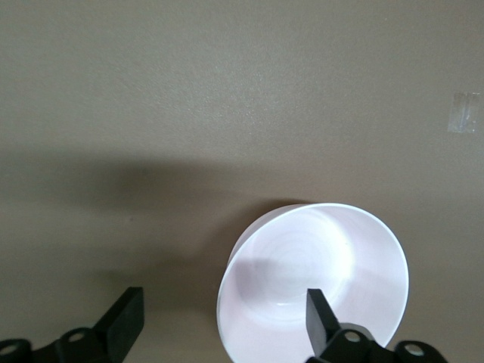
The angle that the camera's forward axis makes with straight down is 14 degrees.
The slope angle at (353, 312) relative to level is 62 degrees.
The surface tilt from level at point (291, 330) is 43 degrees.
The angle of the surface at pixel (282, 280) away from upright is 89 degrees.
